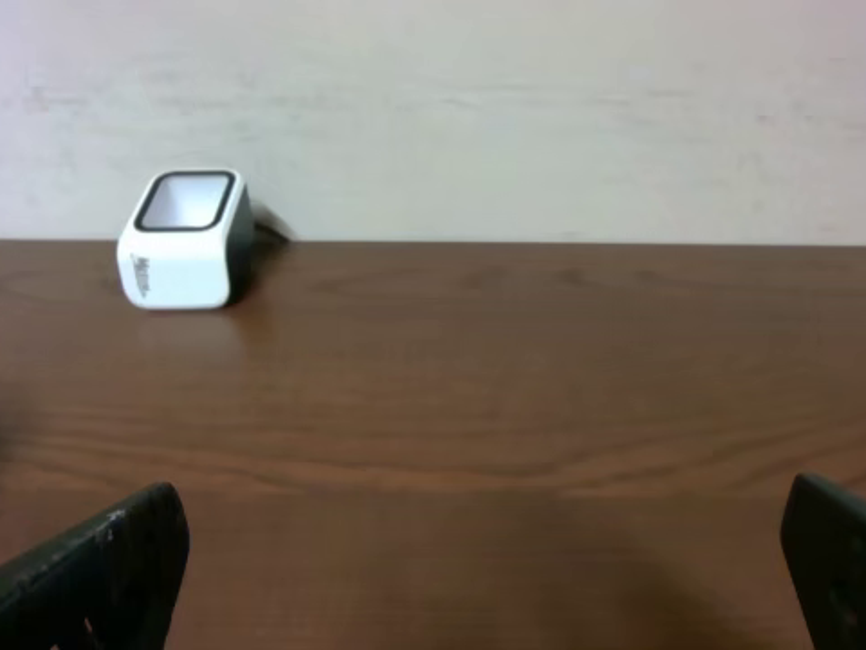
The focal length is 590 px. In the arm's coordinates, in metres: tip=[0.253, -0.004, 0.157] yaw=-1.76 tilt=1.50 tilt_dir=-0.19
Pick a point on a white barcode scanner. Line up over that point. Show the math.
White barcode scanner: pixel (186, 237)
Where the gripper would land: below the picture
Gap right in the picture ≈ -0.229 m
Gap up in the picture ≈ 0.363 m
Picture right, in the arm's axes = (cos(yaw), sin(yaw)) = (cos(-1.76), sin(-1.76)) = (-0.188, -0.982)
Picture up, in the arm's axes = (-sin(yaw), cos(yaw)) = (0.982, -0.188)
Move = gap right × picture right + gap up × picture up = -0.229 × (-0.188, -0.982) + 0.363 × (0.982, -0.188) = (0.400, 0.157) m
Goal = tip + move = (0.253, -0.004) + (0.400, 0.157) = (0.653, 0.153) m
Length of the move = √(0.400² + 0.157²) = 0.430 m
Lined up to begin with (within 0.02 m)? 0.430 ≥ 0.02, so no
